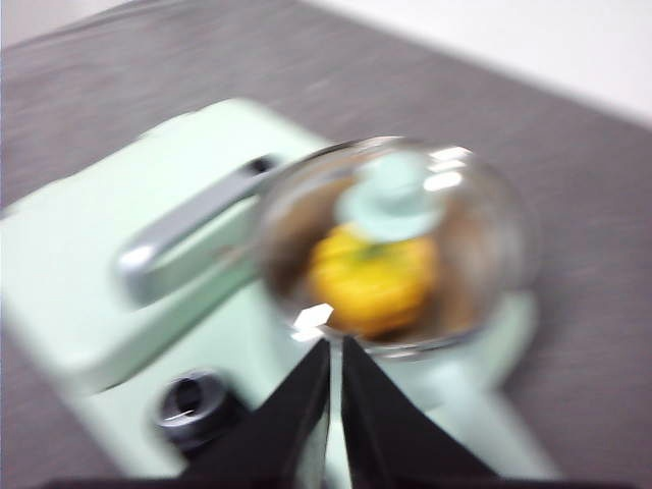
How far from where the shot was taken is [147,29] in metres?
0.738

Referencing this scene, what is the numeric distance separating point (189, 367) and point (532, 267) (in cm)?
31.0

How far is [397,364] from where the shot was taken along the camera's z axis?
22.2cm

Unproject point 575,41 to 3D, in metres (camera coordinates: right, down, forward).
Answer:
(0.304, -0.255, 0.581)

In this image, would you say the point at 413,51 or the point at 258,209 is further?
the point at 413,51

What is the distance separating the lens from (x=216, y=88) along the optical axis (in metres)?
0.627

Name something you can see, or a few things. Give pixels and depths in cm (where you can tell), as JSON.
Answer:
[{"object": "lid", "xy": [392, 245]}, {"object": "yellow-orange pumpkin", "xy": [372, 281], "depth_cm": 28.9}]

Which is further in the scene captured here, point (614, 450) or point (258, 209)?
point (614, 450)

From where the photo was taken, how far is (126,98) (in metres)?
0.609

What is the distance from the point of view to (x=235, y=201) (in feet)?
1.021

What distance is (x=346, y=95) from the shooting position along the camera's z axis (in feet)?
2.018

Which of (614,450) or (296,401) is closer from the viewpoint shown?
(296,401)

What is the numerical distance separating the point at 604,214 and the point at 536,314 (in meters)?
0.158

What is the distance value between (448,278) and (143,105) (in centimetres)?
47.9

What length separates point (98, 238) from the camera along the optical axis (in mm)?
329

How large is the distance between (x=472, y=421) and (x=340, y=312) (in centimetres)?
10.5

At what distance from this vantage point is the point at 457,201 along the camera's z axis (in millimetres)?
290

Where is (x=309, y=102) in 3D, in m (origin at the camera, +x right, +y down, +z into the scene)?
(-0.033, -0.185, 0.605)
